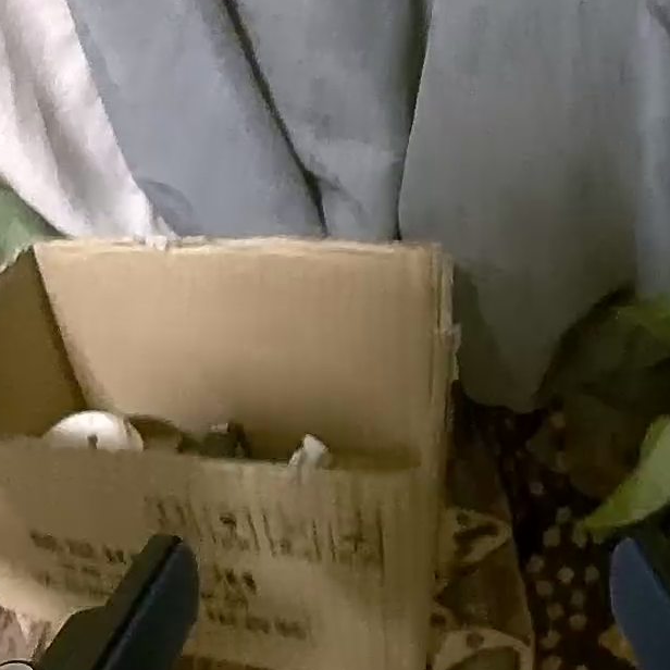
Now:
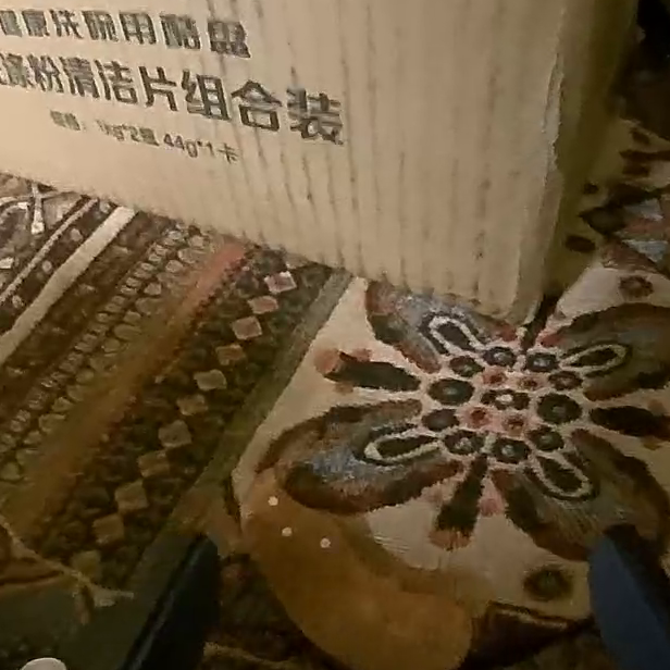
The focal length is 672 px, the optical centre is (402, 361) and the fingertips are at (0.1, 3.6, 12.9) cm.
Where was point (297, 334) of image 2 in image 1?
out of view
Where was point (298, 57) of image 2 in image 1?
[278, 610]
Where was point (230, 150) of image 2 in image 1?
[237, 636]
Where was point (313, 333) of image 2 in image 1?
out of view
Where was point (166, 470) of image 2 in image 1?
out of view
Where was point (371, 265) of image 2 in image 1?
out of view
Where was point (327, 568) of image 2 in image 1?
out of view
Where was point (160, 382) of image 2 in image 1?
out of view
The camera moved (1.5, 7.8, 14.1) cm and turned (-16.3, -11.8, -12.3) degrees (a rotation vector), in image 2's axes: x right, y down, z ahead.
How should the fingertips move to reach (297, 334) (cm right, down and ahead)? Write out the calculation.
Same point in image 1: out of view, so can't triangulate
Estimated depth ≈ 16.7 cm
Right of the camera = (x - centre x) × depth / focal length = (297 - 402) × 16.7 / 672 = -2.6 cm
Down from the camera = (y - centre y) × depth / focal length = (334 - 361) × 16.7 / 672 = -0.7 cm
From the fingertips = (right, down, depth) - fingertips = (-2.6, -0.7, 16.7) - (0.1, 3.6, 12.9) = (-2.7, -4.3, 3.8) cm
Between the fingers? no
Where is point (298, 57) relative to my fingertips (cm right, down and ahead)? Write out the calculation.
Same point in image 1: (278, 610)
Lens distortion: too large to triangulate
Estimated depth ≈ 12.4 cm
Right of the camera ≈ -2.1 cm
Down from the camera ≈ -6.1 cm
From the fingertips = (right, down, depth) - fingertips = (-2.1, -6.1, 12.4) - (0.1, 3.6, 12.9) = (-2.2, -9.7, -0.5) cm
Between the fingers? no
